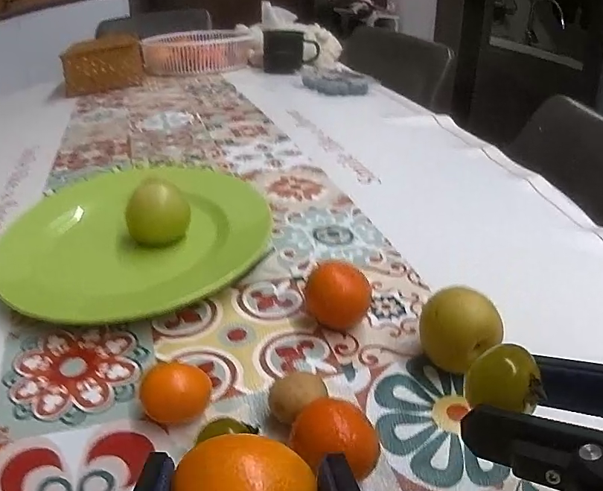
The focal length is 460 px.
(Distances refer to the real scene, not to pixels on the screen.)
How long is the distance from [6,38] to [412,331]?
78.08 inches

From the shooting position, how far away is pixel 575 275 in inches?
14.14

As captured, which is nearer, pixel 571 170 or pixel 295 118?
pixel 571 170

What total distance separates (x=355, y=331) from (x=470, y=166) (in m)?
0.36

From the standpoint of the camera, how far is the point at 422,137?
2.018ft

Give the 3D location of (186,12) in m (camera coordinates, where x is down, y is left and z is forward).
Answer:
(-0.758, 0.329, 1.291)

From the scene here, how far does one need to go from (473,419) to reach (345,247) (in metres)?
0.23

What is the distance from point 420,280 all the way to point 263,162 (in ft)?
0.77

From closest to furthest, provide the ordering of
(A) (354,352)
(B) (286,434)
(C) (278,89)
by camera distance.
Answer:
1. (B) (286,434)
2. (A) (354,352)
3. (C) (278,89)

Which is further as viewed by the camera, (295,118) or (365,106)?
(365,106)

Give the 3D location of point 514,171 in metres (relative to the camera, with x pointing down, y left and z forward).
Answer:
(-0.107, -0.276, 0.548)

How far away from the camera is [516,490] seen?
184 mm

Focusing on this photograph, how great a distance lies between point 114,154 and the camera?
0.52 m

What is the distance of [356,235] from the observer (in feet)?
1.21

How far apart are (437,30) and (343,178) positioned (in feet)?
5.63

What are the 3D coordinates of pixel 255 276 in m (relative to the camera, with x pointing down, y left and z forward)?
(0.021, 0.031, 0.313)

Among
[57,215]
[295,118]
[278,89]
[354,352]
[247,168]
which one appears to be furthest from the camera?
[278,89]

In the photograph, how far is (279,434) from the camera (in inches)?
8.10

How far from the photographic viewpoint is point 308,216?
0.39m

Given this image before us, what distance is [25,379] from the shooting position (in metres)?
0.22

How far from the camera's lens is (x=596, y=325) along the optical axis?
302 millimetres

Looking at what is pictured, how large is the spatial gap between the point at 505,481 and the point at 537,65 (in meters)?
2.35

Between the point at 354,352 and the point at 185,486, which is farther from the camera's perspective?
the point at 354,352
